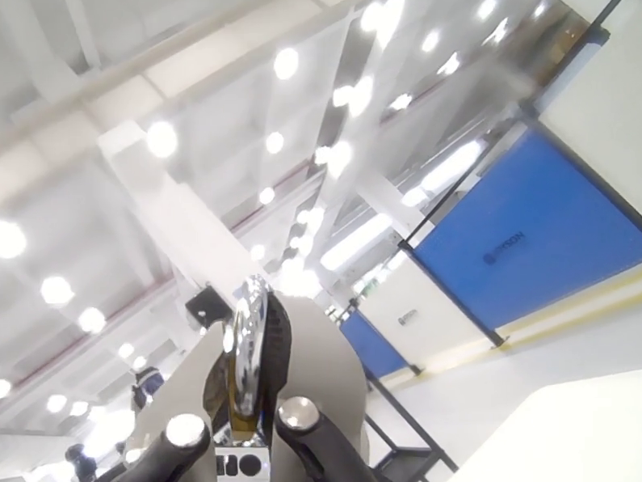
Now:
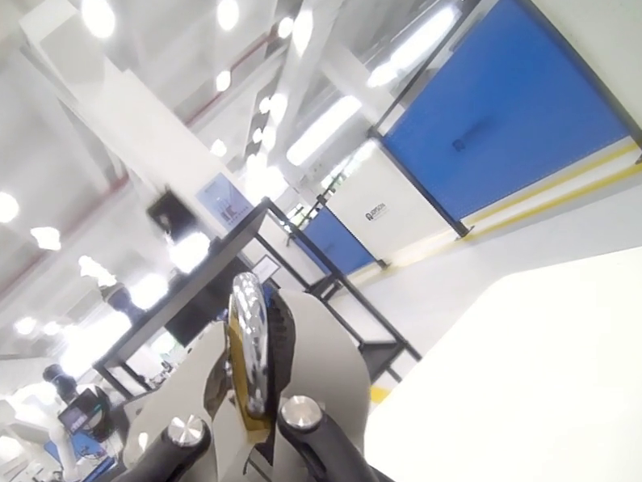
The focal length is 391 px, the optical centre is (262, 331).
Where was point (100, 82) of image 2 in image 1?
[158, 192]
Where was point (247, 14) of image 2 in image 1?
[292, 142]
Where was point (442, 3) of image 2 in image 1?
[468, 136]
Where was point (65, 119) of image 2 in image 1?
[124, 219]
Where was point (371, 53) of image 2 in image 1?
[402, 178]
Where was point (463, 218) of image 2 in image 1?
[498, 328]
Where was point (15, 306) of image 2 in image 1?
[50, 382]
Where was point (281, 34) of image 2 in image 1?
[318, 160]
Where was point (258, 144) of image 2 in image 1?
[295, 250]
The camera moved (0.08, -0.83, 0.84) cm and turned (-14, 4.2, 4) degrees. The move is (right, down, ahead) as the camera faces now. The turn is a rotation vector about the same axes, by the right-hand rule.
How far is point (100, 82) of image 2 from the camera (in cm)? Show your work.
Same point in image 1: (158, 192)
Lens distortion: too large to triangulate
Estimated depth ≈ 265.3 cm
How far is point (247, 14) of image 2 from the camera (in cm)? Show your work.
Same point in image 1: (292, 142)
Lens distortion: too large to triangulate
Estimated depth ≈ 347.2 cm
